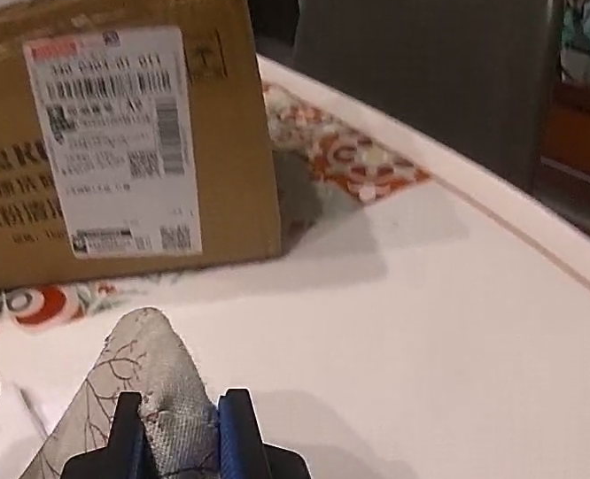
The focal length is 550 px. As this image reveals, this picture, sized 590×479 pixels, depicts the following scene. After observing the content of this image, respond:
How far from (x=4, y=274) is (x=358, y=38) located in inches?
17.47

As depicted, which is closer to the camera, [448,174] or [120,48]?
[120,48]

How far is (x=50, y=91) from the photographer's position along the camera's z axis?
0.231 m

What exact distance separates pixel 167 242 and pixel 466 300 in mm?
162

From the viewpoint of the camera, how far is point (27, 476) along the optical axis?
125 millimetres

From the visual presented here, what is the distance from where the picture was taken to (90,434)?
125mm

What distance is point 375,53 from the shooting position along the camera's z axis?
552 millimetres

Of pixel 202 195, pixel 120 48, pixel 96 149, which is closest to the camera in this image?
pixel 120 48

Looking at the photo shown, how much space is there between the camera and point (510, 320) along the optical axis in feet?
0.842

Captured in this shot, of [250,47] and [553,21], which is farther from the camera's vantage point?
[553,21]

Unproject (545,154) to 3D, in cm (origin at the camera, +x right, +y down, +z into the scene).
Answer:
(73.0, -24.4, 144.9)

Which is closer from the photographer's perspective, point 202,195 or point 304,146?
point 202,195

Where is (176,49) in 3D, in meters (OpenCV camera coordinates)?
(-0.050, -0.085, 0.228)

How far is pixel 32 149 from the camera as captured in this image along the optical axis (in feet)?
0.812

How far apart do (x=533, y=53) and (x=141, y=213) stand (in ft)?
1.072

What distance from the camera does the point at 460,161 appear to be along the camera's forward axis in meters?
0.370

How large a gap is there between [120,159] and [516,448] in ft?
0.736

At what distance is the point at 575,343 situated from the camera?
24.0 cm

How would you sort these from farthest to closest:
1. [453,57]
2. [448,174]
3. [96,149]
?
[453,57], [448,174], [96,149]

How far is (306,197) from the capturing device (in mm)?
360

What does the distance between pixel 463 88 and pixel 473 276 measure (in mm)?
234

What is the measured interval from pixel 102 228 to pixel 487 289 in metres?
0.209

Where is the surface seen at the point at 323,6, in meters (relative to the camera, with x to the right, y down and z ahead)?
(0.044, -0.279, 0.619)
